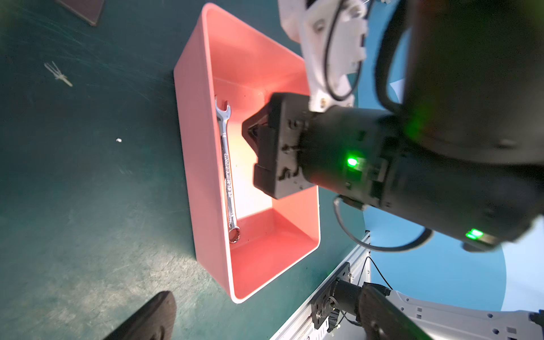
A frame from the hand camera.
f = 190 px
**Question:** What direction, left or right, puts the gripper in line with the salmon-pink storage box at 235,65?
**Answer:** left

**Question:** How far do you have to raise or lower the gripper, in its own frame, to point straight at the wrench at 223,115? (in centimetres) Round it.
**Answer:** 4 cm up

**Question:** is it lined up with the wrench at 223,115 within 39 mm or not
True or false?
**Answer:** false

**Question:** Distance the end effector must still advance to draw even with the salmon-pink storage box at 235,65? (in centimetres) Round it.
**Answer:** 18 cm

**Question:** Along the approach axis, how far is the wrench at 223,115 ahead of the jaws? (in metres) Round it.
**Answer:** 0.18 m

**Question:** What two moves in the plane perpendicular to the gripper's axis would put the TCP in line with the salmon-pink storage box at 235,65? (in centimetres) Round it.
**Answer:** 4 cm to the left / 10 cm up

